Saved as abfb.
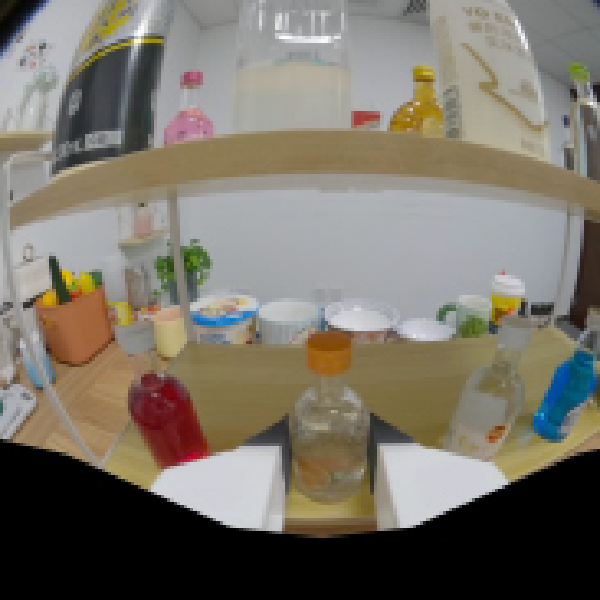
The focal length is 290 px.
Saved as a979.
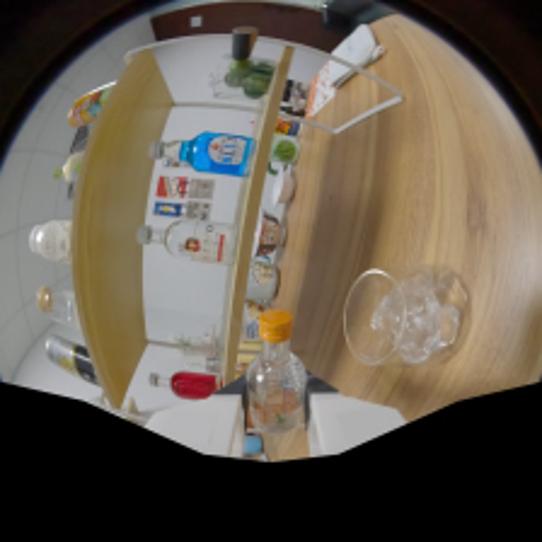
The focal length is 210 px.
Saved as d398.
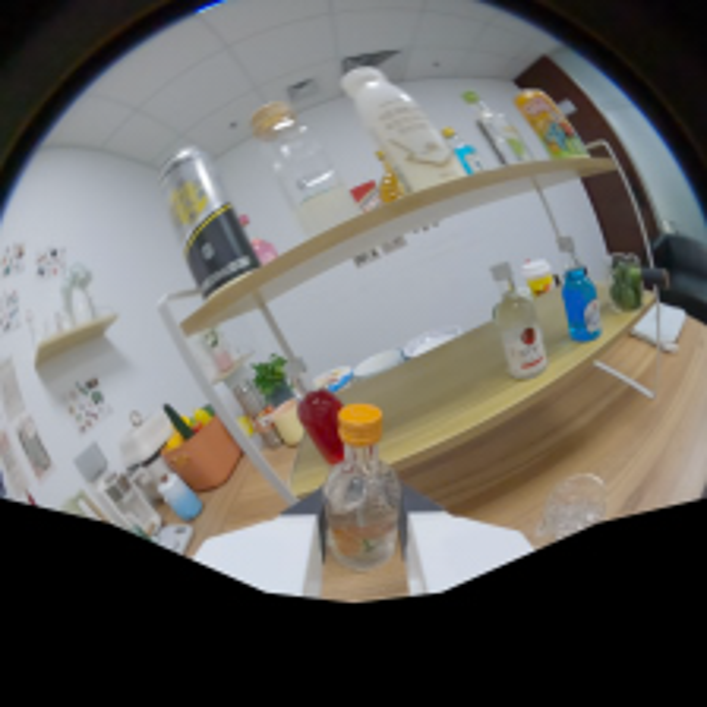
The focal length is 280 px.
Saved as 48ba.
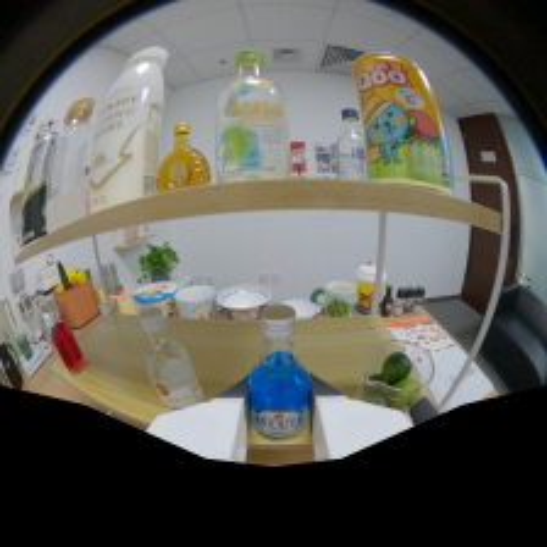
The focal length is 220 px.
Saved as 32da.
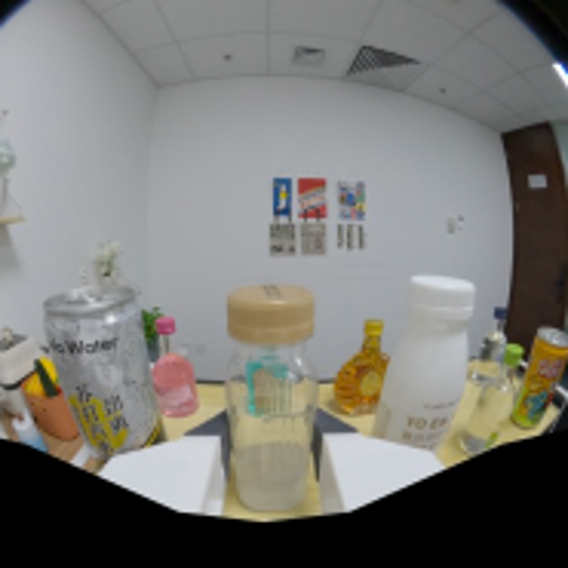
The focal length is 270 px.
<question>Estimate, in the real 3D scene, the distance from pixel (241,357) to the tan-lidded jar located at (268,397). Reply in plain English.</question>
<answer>The tan-lidded jar located at (268,397) lies at a distance from pixel (241,357) of about 0.7 inches.</answer>
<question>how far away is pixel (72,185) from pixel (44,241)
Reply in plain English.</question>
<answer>The estimated distance from pixel (72,185) to pixel (44,241) is 12.6 inches.</answer>
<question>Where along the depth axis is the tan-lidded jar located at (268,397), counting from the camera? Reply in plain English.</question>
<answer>The tan-lidded jar located at (268,397) is at a depth of 3.8 inches.</answer>
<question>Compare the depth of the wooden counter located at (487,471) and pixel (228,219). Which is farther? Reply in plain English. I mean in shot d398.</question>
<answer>As for the wooden counter located at (487,471) and pixel (228,219), the farther away is the wooden counter located at (487,471).</answer>
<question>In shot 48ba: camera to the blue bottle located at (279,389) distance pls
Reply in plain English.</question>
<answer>The range from the camera to the blue bottle located at (279,389) is 3.9 inches.</answer>
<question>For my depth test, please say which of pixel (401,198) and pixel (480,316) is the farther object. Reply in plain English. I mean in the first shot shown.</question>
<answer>Of the pair pixel (401,198) and pixel (480,316), the one farther out is pixel (401,198).</answer>
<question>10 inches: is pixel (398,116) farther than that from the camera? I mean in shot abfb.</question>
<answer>no</answer>
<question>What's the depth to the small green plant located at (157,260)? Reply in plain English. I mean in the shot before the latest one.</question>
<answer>From the look of it, the small green plant located at (157,260) is 49.1 inches from the camera.</answer>
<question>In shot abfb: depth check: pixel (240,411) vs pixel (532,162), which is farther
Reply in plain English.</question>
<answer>Looking at pixel (240,411) and pixel (532,162), the one further back is pixel (240,411).</answer>
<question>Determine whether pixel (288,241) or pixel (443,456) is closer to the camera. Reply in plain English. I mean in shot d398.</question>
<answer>Measured from the camera, the closer of pixel (288,241) and pixel (443,456) is pixel (443,456).</answer>
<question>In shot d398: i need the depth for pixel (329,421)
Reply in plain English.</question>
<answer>The distance between the camera and pixel (329,421) comes out to 8.4 inches.</answer>
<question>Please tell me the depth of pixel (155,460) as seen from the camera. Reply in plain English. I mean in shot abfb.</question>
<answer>The distance between the camera and pixel (155,460) comes out to 5.5 inches.</answer>
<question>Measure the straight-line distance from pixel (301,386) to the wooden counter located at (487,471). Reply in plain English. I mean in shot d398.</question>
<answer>From pixel (301,386) to the wooden counter located at (487,471) it is 11.0 inches.</answer>
